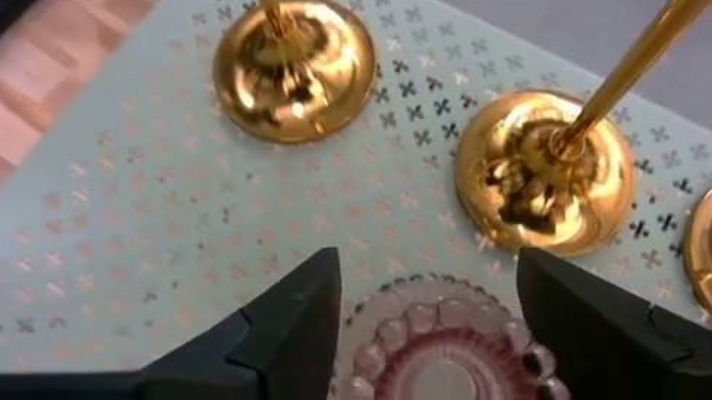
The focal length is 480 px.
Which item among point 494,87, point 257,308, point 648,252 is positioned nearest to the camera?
point 257,308

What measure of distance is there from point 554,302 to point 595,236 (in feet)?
0.30

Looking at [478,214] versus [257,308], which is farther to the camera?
[478,214]

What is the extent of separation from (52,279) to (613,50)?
1.38 meters

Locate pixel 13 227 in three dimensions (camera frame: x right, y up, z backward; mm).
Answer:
(-131, -11, -194)

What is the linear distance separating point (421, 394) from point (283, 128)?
0.13m

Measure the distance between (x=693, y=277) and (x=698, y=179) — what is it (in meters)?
0.04

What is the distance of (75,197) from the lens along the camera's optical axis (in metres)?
0.20

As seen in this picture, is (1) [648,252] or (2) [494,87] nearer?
(1) [648,252]

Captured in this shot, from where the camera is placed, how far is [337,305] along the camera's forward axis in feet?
0.32

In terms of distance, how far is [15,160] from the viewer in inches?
14.17

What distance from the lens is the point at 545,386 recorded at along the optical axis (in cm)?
7.7

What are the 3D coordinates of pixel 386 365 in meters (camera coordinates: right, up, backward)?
(0.005, -0.028, -0.081)

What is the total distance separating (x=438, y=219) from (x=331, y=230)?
0.04 metres

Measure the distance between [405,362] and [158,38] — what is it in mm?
189

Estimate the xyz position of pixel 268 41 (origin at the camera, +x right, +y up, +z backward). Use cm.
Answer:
(-3.3, 6.1, -18.7)

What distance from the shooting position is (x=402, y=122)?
191 mm

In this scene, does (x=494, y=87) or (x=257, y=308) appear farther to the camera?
(x=494, y=87)

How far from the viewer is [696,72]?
118.0cm

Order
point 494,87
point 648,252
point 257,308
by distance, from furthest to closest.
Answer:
point 494,87
point 648,252
point 257,308

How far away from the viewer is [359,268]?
0.18 meters

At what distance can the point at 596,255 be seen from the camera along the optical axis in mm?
168

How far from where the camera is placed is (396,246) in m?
0.18
